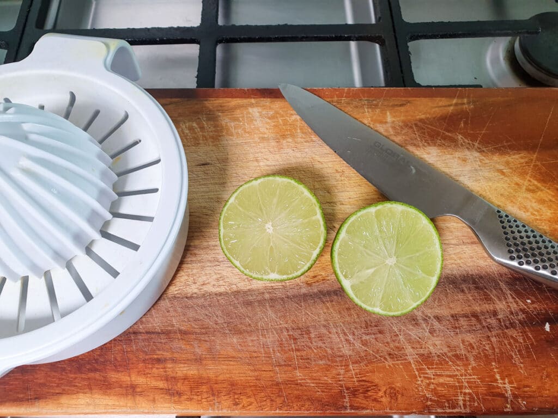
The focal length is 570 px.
Not the length, the width: how wide is the halved lime at <387, 257>?

~50 millimetres.

Not the length, the width: how wide is the stainless steel blade at <381, 159>?

~22 millimetres.

What is the longest measurement of the juicer handle at <85, 54>?

~47 millimetres.

How long would a straight line from the halved lime at <387, 257> to the juicer handle at <85, 54> be?

~163 millimetres.

Depth reading at the halved lime at <387, 257>?

~254 millimetres.

